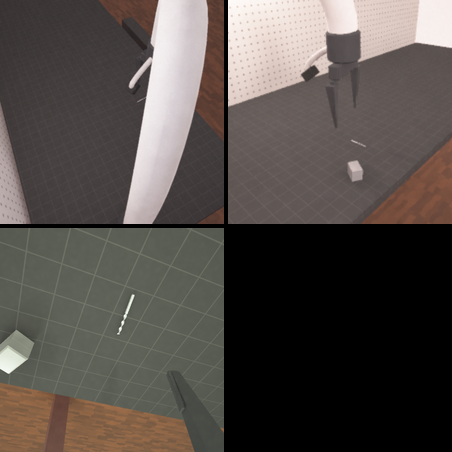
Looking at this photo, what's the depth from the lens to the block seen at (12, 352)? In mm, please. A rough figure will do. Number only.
194
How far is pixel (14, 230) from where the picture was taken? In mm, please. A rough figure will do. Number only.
157
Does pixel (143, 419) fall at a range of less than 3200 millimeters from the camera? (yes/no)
Yes
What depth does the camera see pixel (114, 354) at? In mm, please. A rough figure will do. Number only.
245
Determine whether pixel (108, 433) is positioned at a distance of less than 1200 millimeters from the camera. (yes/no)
No
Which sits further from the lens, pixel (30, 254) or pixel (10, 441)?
pixel (10, 441)
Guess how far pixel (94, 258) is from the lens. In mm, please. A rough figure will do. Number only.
175
